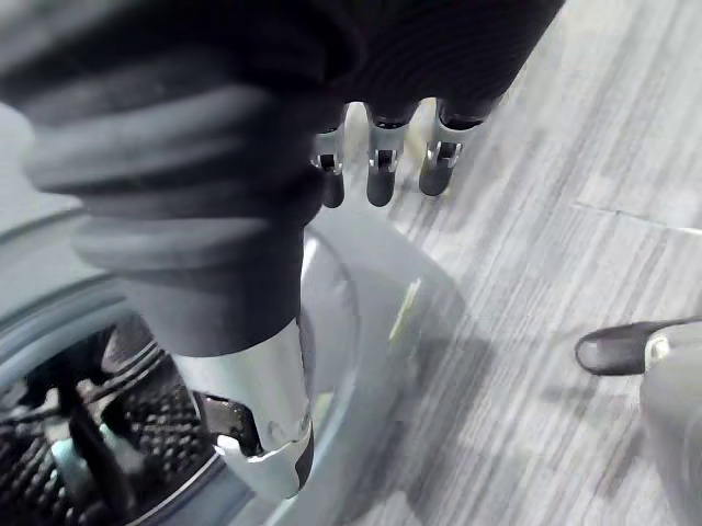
<question>I want to know how far point column 409, row 65 is from the camera. I need it in cm. Digits only.</question>
<answer>6.8</answer>
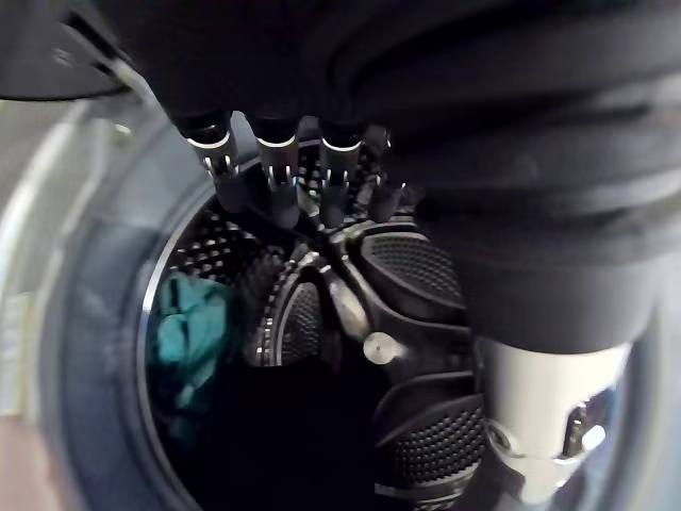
<question>I want to know how far point column 593, row 416 is from the camera. I need it in cm. Digits only.</question>
<answer>7.8</answer>
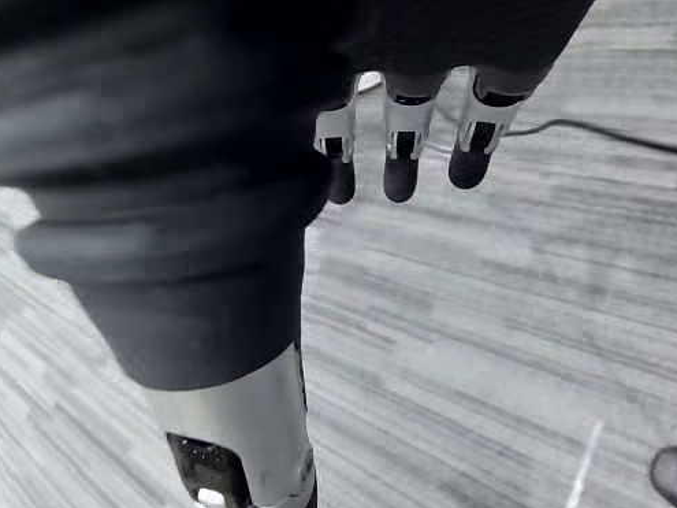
<question>I want to know how far the grey floor at column 612, row 288 is from the camera. I need it in cm. Digits only.</question>
<answer>52.5</answer>
